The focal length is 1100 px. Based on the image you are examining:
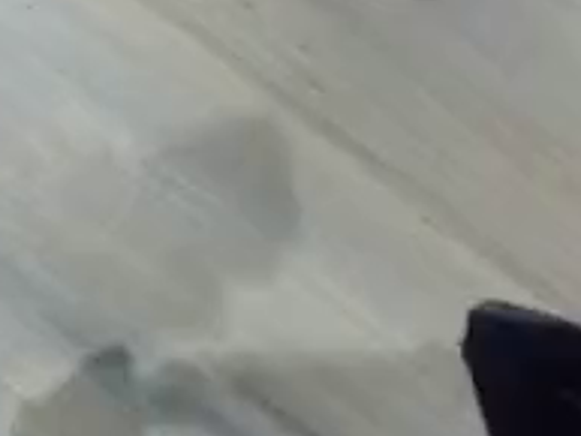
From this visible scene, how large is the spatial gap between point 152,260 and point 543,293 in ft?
0.452

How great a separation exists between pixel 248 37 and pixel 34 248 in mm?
106

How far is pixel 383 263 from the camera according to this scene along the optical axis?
15.32 inches

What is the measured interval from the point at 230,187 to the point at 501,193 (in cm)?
9.5

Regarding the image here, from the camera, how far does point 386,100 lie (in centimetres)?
39.4

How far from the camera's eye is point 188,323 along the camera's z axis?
1.251 ft

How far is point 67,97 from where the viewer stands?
15.11 inches

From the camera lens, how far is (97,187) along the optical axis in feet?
1.254

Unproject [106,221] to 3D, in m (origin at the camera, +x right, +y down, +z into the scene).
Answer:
(-0.065, 0.001, 0.381)

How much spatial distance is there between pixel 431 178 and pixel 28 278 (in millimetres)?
146

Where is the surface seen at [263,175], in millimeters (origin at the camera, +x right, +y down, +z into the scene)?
(-10, -15, 388)

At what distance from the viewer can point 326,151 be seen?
391mm

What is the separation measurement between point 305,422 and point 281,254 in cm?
5.9

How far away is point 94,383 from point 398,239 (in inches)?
4.63

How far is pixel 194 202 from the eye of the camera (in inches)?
15.15

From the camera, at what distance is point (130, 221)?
1.254ft

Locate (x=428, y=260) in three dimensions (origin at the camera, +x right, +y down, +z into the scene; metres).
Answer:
(0.048, 0.015, 0.391)

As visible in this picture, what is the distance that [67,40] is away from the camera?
385mm
